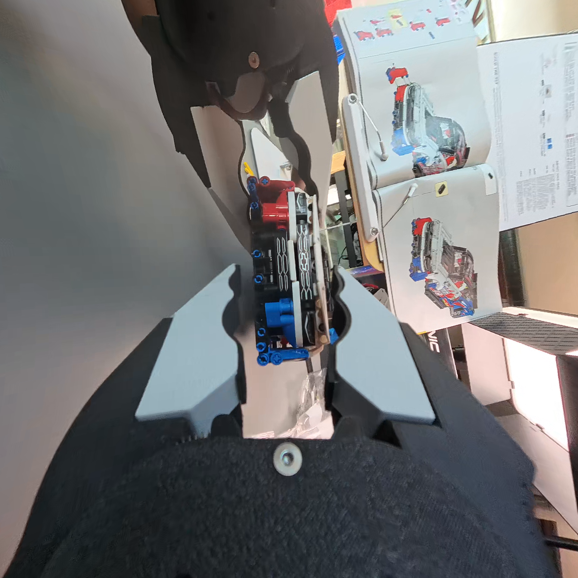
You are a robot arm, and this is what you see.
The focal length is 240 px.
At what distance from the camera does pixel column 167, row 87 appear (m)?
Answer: Somewhere near 0.118 meters.
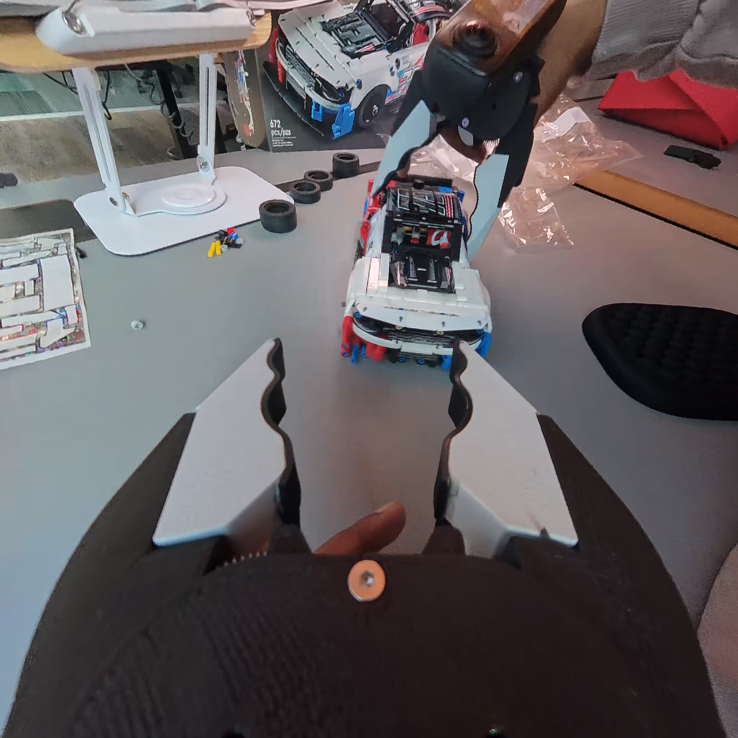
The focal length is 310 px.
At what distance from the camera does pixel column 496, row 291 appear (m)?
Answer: Somewhere near 0.338 meters.
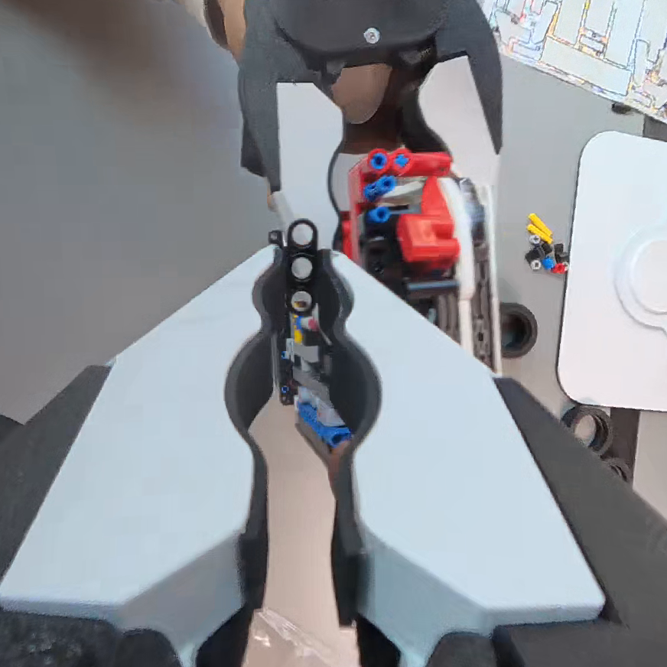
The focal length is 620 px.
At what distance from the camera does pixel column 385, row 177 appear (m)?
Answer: Somewhere near 0.194 meters.
